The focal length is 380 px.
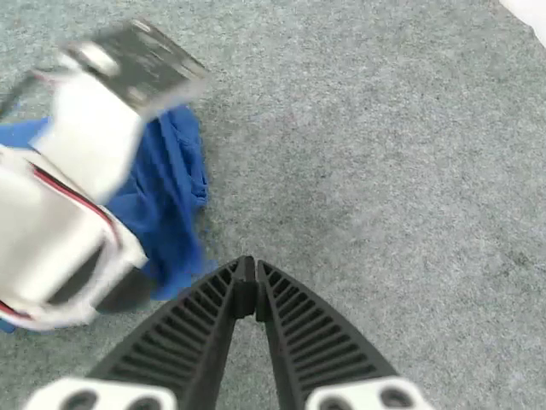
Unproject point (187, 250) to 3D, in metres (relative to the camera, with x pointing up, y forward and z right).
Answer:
(-0.030, 0.254, -0.062)

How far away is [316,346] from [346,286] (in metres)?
0.200

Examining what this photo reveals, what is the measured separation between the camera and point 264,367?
255mm

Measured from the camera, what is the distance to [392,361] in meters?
0.268

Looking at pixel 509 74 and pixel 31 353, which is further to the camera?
pixel 509 74

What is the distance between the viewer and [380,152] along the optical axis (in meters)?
0.334

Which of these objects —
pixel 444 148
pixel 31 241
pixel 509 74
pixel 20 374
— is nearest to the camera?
pixel 31 241

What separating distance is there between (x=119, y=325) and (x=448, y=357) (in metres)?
0.228

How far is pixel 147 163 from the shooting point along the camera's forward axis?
0.254 metres

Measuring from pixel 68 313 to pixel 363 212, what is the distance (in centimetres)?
22.3

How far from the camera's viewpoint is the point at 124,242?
15.3 centimetres

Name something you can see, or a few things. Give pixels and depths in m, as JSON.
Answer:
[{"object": "blue shirt", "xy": [171, 196], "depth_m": 0.257}]

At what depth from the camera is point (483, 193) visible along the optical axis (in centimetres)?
32.8

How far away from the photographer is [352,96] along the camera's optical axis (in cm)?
35.5

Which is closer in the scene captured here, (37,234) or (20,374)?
(37,234)

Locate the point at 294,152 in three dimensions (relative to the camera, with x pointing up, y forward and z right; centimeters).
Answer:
(4.5, 32.4, 1.2)

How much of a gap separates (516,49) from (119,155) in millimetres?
430

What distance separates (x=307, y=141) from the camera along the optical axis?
1.081 ft
